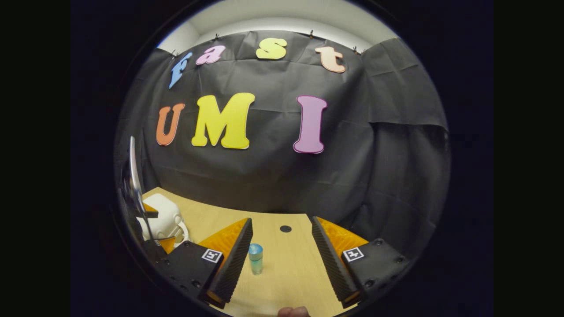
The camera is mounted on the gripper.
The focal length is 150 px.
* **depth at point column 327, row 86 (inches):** 25.9
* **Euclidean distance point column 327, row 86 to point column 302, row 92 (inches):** 6.4
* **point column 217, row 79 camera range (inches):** 24.3
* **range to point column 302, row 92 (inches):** 26.0
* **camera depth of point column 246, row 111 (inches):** 26.1
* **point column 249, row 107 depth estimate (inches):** 26.0
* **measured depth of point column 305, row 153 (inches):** 28.9
